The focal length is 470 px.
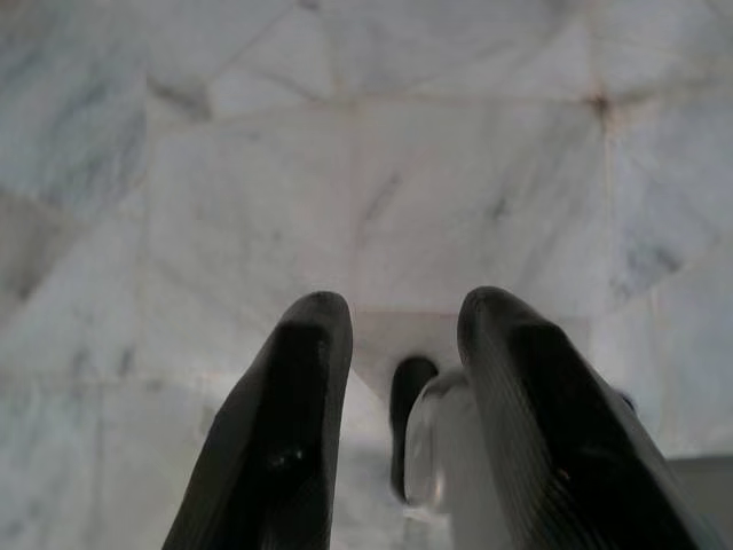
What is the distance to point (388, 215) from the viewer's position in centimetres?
70.2

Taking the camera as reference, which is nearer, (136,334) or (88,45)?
(136,334)

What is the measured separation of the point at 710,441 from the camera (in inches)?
25.91

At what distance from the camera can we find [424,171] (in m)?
0.704

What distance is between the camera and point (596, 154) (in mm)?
700

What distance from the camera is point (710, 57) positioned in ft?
2.481

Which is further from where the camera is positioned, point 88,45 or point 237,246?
point 88,45

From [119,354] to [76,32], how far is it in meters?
0.592

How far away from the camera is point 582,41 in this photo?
0.737 meters

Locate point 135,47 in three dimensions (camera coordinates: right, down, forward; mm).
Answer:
(-409, -396, 809)

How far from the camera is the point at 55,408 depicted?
71.6cm

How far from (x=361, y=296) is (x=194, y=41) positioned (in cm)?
52.1

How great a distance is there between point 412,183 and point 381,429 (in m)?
0.367

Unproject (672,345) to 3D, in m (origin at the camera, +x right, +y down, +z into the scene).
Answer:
(0.440, 0.104, 0.671)

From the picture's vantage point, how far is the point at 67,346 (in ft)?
2.357

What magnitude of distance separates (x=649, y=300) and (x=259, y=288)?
578mm

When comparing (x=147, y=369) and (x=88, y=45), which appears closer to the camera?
(x=147, y=369)

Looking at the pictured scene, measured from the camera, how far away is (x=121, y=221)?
72.6 centimetres

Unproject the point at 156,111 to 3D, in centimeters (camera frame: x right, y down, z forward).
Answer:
(-35.0, -26.6, 76.0)

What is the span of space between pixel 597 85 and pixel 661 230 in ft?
0.803

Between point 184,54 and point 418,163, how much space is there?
1.454 feet
